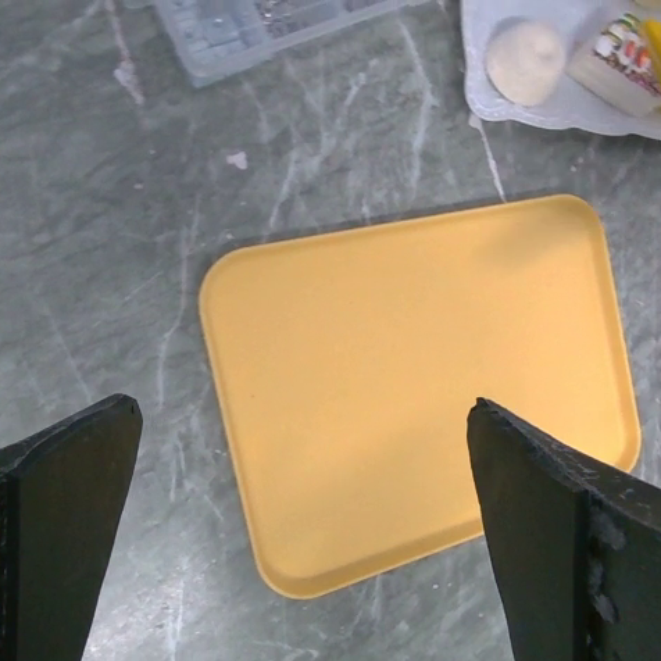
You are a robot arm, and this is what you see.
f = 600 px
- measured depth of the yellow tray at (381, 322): 404 mm
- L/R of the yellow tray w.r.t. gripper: right
